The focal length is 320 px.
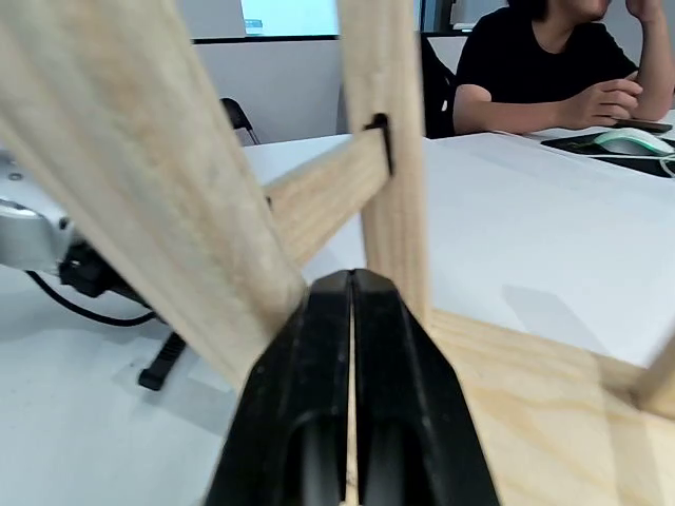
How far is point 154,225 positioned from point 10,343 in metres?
0.263

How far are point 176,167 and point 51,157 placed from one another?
26 millimetres

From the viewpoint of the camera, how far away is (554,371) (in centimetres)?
19.7

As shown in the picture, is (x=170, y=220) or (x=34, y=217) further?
(x=34, y=217)

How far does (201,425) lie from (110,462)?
44 millimetres

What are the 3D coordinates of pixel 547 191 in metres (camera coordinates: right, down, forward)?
(0.284, -0.107, 0.441)

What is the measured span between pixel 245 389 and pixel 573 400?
197 millimetres

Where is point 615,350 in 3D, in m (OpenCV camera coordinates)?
(0.179, 0.053, 0.209)

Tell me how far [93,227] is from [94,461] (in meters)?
0.152

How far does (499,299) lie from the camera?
0.253m

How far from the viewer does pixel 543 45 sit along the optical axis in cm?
79.6

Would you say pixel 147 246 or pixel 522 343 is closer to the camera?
pixel 147 246

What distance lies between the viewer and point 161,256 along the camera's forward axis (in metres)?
0.076

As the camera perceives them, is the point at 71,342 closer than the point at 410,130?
No

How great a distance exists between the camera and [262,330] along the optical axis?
0.082 metres

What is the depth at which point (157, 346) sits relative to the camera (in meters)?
0.225

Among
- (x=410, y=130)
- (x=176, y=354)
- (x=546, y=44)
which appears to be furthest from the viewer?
(x=546, y=44)

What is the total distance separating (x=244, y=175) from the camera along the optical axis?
0.076 metres

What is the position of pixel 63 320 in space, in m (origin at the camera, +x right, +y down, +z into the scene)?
(-0.216, 0.040, 0.248)

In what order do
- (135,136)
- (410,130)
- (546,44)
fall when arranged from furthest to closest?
(546,44), (410,130), (135,136)

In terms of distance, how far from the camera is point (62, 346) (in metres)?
0.227

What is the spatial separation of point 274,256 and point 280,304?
0.041 feet

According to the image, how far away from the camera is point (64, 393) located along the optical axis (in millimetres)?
195
